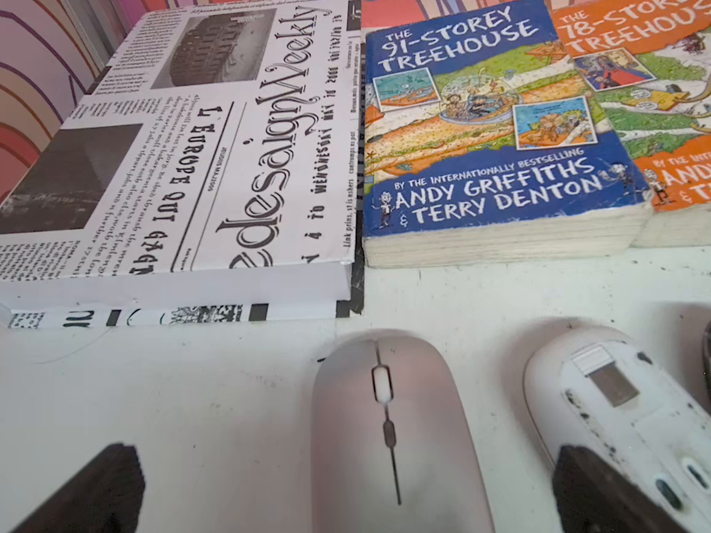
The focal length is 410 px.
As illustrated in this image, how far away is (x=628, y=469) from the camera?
13.6 centimetres

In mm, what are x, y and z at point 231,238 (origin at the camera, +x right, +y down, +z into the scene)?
(-55, -12, 182)

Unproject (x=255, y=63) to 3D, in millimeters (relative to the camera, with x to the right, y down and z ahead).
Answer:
(-67, -128, 269)

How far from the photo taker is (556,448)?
0.151 metres

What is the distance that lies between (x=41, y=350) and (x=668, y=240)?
1.029ft

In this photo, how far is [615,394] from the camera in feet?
0.497

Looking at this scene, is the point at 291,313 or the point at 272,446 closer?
the point at 272,446

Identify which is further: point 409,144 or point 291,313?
point 409,144

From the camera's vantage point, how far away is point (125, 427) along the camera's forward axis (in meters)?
0.182

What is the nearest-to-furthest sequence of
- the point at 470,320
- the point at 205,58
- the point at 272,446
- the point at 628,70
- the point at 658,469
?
the point at 658,469 < the point at 272,446 < the point at 470,320 < the point at 628,70 < the point at 205,58

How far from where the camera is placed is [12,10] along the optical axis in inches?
12.45

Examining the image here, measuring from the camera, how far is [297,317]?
202 millimetres

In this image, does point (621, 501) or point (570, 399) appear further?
point (570, 399)

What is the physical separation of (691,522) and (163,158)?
0.259 metres

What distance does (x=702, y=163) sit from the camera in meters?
0.201

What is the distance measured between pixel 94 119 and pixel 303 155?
146 millimetres

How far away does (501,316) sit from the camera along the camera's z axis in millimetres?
194

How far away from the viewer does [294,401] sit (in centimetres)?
18.2

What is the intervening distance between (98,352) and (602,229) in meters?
0.245

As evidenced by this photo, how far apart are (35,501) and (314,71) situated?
24.3 cm

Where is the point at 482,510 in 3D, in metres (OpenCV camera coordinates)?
(0.041, 0.073, 0.137)

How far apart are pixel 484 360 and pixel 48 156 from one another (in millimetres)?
258

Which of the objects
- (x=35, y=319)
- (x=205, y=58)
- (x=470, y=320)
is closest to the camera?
(x=470, y=320)
